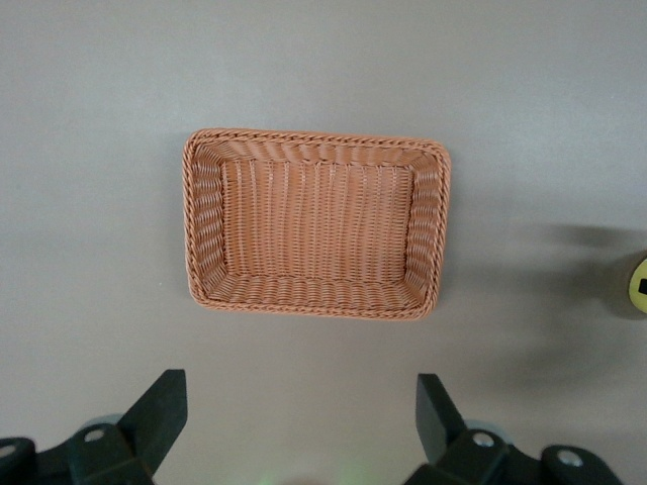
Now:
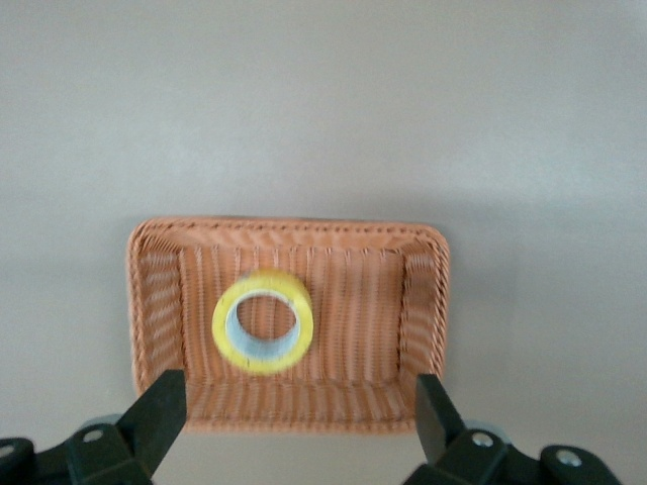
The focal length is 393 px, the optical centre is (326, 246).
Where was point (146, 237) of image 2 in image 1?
[197, 146]
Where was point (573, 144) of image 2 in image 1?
[571, 74]
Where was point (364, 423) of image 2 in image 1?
[373, 311]
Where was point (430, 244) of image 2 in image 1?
[434, 156]
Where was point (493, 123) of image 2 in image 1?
[498, 54]
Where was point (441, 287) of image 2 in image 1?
[442, 194]
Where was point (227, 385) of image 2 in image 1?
[260, 279]
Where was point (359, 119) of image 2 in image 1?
[378, 49]
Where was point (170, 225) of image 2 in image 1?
[217, 136]
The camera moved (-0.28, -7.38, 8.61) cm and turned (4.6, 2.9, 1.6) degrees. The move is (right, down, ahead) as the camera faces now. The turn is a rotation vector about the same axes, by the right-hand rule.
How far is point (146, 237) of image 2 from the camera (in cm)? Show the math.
Match in image 1: (197, 146)
Lens distortion: small
With the camera's turn undone = (197, 146) rotated by (-4.6, -2.9, -1.6) degrees = (175, 181)
Parallax in y = 181 - 237 = -56 px
Pixels from centre = 181 - 246 = -65 px
Depth = (focal length * move down - pixels from centre * move ahead) / parallax = (393 * (-7.38) - (-65) * 8.61) / (-56) = (-2900.34 - (-559.65)) / (-56) = -2340.69 / (-56) = 41.8 cm
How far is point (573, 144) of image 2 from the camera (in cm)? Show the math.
Match in image 1: (571, 74)
Lens distortion: small
With the camera's turn undone = (571, 74) rotated by (-4.6, -2.9, -1.6) degrees = (533, 109)
Parallax in x = 533 - 573 = -40 px
Pixels from centre = 533 - 326 = 207 px
Depth = (focal length * move right - pixels from centre * move ahead) / parallax = (393 * (-0.28) - 207 * 8.61) / (-40) = (-110.04 - 1782.27) / (-40) = -1892.31 / (-40) = 47.3 cm
